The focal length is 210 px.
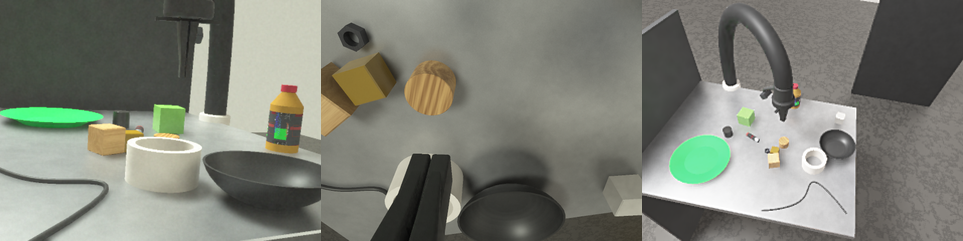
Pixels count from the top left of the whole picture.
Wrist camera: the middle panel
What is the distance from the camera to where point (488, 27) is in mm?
188

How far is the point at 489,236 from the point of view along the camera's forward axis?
1.187 feet

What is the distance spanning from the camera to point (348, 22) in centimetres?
18.6

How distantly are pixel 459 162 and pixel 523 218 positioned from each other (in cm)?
16.6

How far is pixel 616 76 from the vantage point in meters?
0.22

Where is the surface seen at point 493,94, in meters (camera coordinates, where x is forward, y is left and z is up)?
(0.229, -0.013, 0.028)

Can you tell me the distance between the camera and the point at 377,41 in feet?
0.64

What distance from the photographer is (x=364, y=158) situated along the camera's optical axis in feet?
0.95

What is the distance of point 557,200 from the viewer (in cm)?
34.9

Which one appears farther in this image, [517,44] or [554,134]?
[554,134]

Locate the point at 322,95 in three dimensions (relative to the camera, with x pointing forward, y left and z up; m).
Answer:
(0.181, 0.134, 0.021)

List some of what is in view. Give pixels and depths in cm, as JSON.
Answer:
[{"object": "cylinder", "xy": [431, 88], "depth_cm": 19.0}, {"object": "cube", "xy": [624, 195], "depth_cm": 28.4}, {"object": "block", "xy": [365, 79], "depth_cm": 18.3}, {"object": "bowl", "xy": [511, 214], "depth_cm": 36.8}, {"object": "nut", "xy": [349, 40], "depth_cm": 19.0}]

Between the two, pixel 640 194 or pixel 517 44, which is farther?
pixel 640 194

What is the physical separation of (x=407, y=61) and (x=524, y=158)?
18.6 cm

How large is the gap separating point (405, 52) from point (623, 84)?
0.729 ft

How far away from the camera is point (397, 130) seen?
26.0 centimetres

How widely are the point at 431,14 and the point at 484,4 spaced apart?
4.6 cm

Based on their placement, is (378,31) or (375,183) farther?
(375,183)
